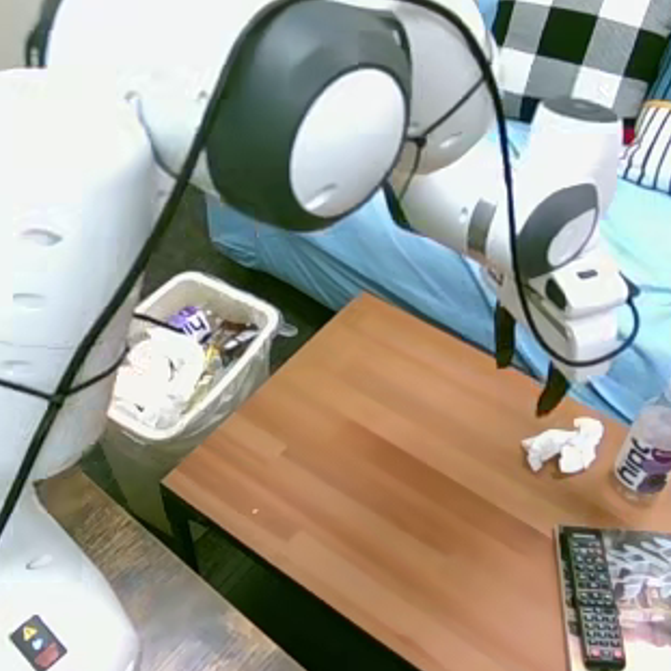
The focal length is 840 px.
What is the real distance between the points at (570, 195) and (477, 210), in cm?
7.6
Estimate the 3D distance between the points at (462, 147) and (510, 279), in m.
0.387
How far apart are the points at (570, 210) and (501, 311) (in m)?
0.269
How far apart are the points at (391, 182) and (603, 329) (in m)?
0.251
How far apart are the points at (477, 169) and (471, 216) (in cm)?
4.3
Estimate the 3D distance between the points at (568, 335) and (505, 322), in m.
0.133
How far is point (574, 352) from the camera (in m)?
0.802
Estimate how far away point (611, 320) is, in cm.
79.5
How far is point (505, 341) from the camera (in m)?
0.963
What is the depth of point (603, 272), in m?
0.794
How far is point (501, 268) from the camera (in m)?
0.727
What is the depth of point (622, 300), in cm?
78.7
